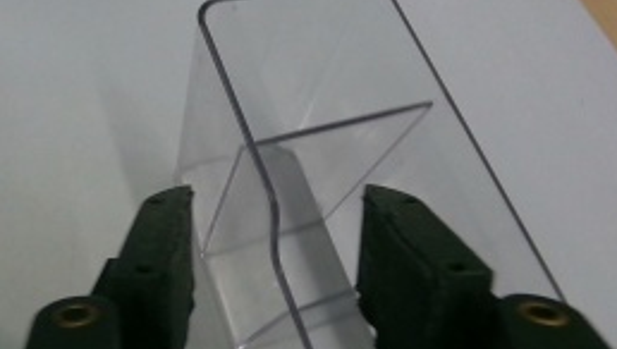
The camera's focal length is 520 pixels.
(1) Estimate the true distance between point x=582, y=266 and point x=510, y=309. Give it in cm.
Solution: Best guess: 23 cm.
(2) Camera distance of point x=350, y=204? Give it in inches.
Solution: It's roughly 10 in from the lens.
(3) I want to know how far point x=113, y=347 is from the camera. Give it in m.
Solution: Depth: 0.06 m.
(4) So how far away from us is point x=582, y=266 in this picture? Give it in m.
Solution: Point x=582, y=266 sits about 0.27 m away.
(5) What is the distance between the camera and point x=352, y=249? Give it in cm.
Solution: Roughly 24 cm.
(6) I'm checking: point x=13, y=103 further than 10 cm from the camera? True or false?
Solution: True
